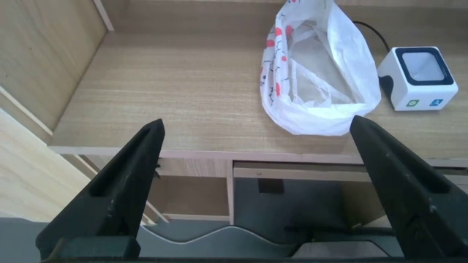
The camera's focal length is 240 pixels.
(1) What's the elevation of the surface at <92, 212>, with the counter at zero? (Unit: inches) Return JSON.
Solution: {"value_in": 10.8}
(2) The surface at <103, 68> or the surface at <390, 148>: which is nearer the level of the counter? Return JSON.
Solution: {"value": "surface at <103, 68>"}
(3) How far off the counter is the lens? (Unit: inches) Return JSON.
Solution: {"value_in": 13.8}
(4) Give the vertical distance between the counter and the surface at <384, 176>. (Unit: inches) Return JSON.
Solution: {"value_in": 10.2}
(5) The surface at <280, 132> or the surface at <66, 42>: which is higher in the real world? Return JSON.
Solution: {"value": "surface at <66, 42>"}
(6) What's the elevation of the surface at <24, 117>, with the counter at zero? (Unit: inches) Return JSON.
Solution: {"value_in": 1.8}
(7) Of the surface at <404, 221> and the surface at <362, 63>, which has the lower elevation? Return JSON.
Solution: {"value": "surface at <362, 63>"}
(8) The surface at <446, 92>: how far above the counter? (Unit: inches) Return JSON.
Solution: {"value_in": 2.0}
